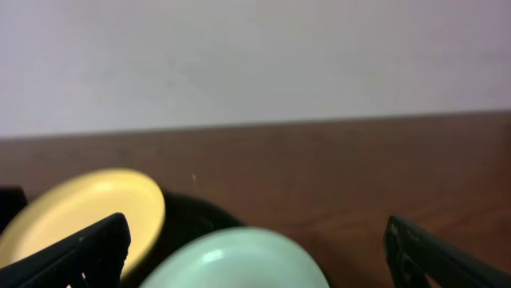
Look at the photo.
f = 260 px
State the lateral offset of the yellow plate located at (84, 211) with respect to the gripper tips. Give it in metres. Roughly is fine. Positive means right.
-0.23
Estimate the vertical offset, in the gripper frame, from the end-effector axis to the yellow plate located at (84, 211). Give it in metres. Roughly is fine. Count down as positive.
0.16
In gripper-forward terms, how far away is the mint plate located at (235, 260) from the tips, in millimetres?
123
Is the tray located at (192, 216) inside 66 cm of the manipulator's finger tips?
Yes
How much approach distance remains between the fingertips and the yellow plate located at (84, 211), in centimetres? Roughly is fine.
21
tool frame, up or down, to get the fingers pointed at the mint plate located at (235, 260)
down
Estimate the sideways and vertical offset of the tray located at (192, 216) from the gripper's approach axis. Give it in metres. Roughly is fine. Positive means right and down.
-0.08, 0.17
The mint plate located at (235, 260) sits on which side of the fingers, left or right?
left
